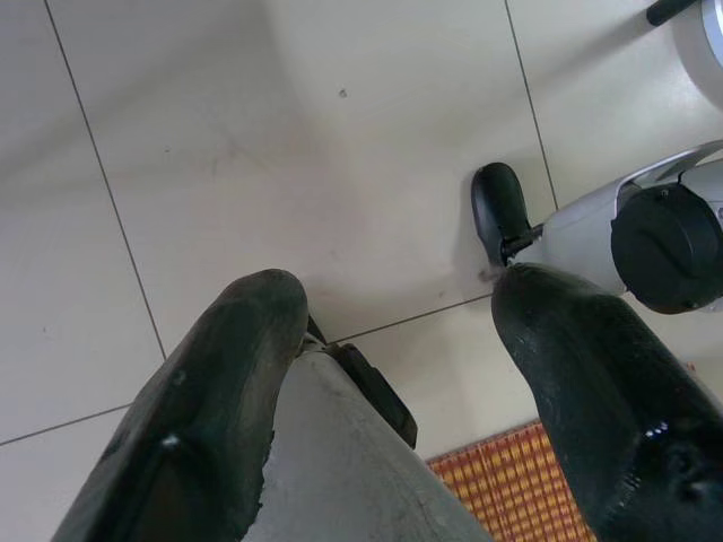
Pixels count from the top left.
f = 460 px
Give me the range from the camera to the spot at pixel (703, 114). 654 mm
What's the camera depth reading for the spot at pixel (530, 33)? 632 mm
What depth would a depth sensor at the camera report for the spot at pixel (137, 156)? 592 mm
